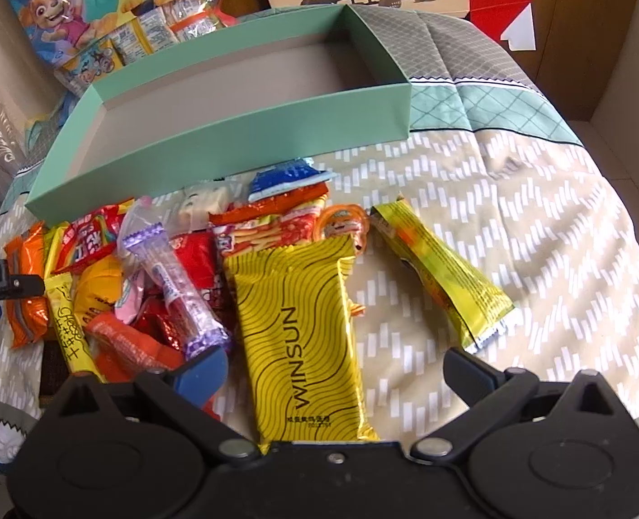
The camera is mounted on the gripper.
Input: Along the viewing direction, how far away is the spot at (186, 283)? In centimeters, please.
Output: 19.0 centimeters
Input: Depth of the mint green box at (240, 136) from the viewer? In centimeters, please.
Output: 24.5 centimeters
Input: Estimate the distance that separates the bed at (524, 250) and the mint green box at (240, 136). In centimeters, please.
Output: 22.6 centimeters
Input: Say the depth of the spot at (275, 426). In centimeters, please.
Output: 15.4 centimeters
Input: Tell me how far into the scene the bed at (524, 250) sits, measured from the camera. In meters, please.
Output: 0.203 meters
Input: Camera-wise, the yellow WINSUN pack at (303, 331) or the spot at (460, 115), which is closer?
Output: the yellow WINSUN pack at (303, 331)
